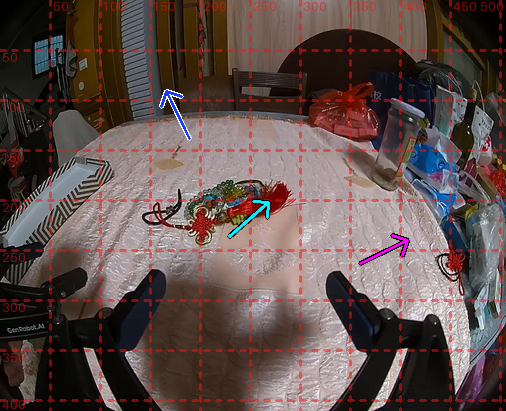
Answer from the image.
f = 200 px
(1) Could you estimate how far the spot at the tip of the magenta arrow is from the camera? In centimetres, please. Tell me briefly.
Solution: 21.7 cm, roughly.
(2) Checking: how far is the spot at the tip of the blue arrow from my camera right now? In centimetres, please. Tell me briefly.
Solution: Its depth is about 98.0 cm.
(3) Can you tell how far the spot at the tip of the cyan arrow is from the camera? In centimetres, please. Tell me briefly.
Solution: 26.1 cm.
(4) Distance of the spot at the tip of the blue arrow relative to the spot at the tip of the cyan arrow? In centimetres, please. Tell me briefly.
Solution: The distance is about 118.8 cm.
